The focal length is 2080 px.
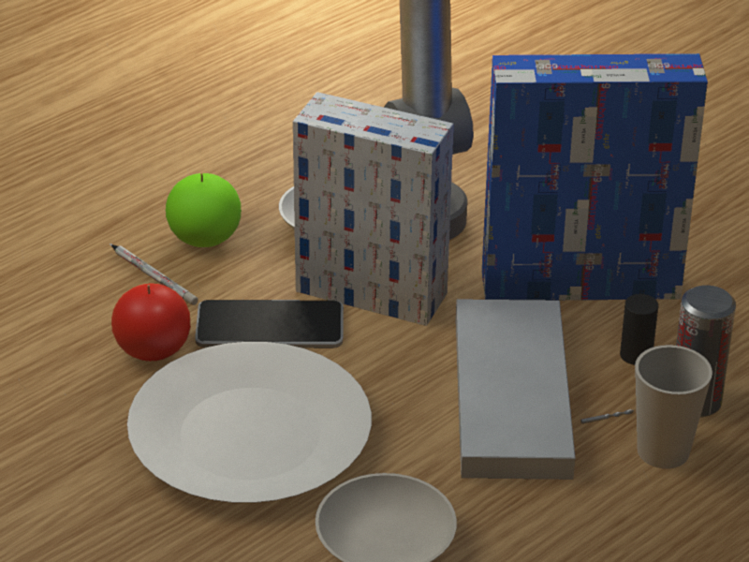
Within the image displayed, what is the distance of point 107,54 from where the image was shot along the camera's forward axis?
2.66m

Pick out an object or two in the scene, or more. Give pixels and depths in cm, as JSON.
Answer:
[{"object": "plate", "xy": [249, 421], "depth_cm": 208.9}, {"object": "cylinder", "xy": [638, 327], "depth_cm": 214.1}]

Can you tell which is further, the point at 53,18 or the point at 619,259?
the point at 53,18

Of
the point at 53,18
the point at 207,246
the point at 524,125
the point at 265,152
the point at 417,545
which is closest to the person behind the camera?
the point at 417,545

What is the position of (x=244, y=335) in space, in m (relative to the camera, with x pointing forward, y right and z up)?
(2.192, -0.136, -0.058)

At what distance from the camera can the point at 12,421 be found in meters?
2.09

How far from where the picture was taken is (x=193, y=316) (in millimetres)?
2231

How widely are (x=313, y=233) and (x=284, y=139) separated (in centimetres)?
32.4

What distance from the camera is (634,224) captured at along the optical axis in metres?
2.20

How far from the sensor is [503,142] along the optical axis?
213.1 cm

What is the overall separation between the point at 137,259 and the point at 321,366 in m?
0.28

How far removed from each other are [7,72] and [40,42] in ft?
0.26

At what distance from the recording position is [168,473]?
6.583 ft

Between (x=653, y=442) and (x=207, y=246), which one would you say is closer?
(x=653, y=442)

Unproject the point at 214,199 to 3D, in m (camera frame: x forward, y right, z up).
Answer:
(2.282, -0.175, 0.089)

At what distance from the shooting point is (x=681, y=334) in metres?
2.06

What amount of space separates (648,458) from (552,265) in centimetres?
27.5

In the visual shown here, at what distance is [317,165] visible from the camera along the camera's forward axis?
2152 millimetres
